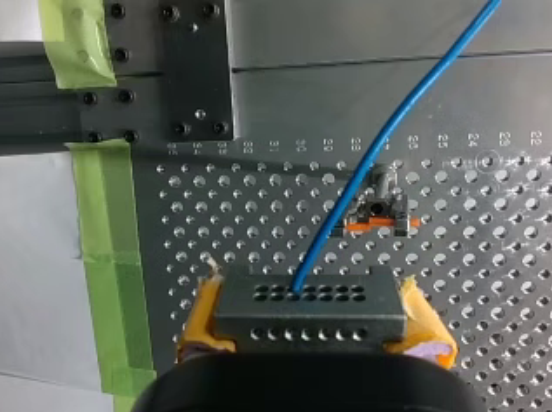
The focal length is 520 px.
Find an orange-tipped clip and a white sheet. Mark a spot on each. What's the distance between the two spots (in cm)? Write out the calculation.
Orange-tipped clip: at (376, 221), depth ~ 22.2 cm
White sheet: at (11, 318), depth ~ 46.2 cm
Gap across the image ~ 29.9 cm
Depth gap = 46.2 - 22.2 = 24.0 cm
Straight-line distance = sqrt(gap across the image**2 + depth gap**2) = sqrt(29.9**2 + 24.0**2) = 38.3 cm
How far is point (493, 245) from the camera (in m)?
0.37
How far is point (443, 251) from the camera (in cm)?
38.0
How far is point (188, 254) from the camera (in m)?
0.42
